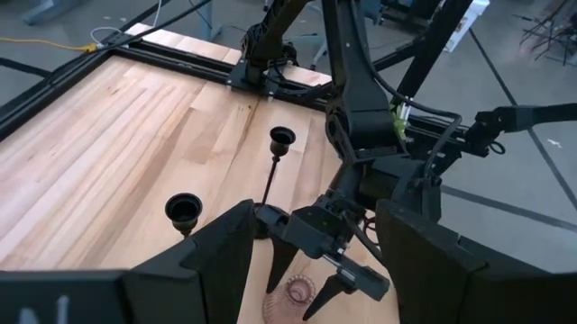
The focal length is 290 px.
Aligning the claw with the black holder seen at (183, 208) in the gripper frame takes 113 mm to the left and 78 mm down.
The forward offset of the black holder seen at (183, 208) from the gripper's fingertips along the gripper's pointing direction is 150 mm.
